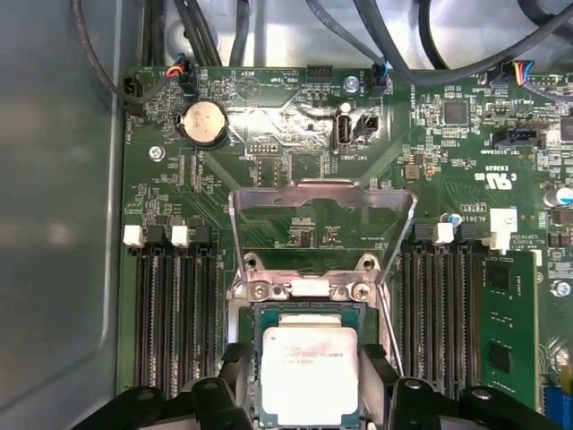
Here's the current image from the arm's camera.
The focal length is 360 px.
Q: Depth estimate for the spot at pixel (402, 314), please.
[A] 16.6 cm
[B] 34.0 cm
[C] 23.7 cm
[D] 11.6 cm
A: [A]
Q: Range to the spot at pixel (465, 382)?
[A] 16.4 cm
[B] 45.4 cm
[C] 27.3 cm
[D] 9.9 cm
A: [A]
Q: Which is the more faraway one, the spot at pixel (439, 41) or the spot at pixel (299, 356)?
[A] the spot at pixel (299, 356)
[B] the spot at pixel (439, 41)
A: [B]
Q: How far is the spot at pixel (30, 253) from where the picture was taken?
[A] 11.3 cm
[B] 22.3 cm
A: [A]
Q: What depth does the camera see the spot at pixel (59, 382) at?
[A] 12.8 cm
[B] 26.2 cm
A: [A]
